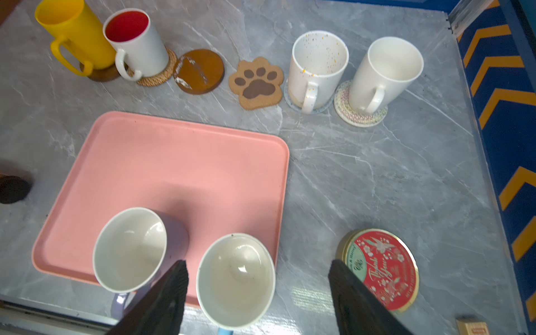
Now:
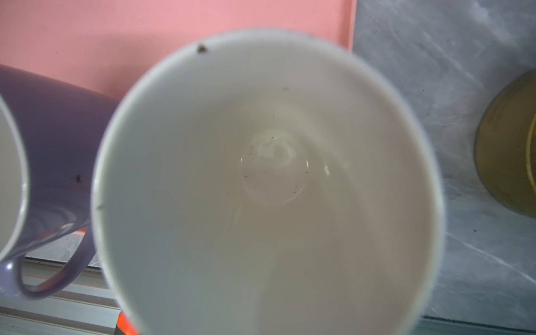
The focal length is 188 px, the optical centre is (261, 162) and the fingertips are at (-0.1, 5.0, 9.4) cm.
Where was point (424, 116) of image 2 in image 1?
[314, 244]
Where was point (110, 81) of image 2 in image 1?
[172, 206]
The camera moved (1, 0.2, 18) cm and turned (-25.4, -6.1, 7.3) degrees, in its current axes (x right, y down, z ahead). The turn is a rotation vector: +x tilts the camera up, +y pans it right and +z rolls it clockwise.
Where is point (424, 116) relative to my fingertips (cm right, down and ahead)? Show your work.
Same point in image 1: (314, 244)
Lens distortion: small
With the camera's turn undone = (314, 244) rotated by (25.4, 6.1, -7.3) degrees = (336, 149)
Parallax in x = 336 - 424 = -88 px
Pixels from centre = 336 - 261 = 75 px
Depth = (focal length · move right - pixels from centre · move ahead) / parallax = (188 · 1 - 75 · 18) / (-88) = (188 - 1350) / (-88) = -1162 / (-88) = 13.2 cm
Right of the camera ≈ 11.5 cm
Down from the camera ≈ -3.0 cm
Offset = (right, down, depth) - fingertips = (11.5, -3.0, 13.2) - (-0.1, 5.0, 9.4) = (11.6, -8.0, 3.8) cm
If I closed now, would that point be between the fingertips? no
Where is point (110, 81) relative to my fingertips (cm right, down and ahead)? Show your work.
Same point in image 1: (172, 206)
Lens distortion: small
With the camera's turn undone = (172, 206) rotated by (25.4, 6.1, -7.3) degrees = (197, 131)
Parallax in x = 197 - 110 = 87 px
Pixels from centre = 197 - 261 = -64 px
Depth = (focal length · move right - pixels from centre · move ahead) / parallax = (188 · 1 - (-64) · 18) / 87 = (188 - (-1152)) / 87 = 1340 / 87 = 15.4 cm
Right of the camera ≈ -12.3 cm
Down from the camera ≈ -6.2 cm
Offset = (right, down, depth) - fingertips = (-12.3, -6.2, 15.4) - (-0.1, 5.0, 9.4) = (-12.2, -11.2, 6.0) cm
If I closed now, would that point be between the fingertips? no
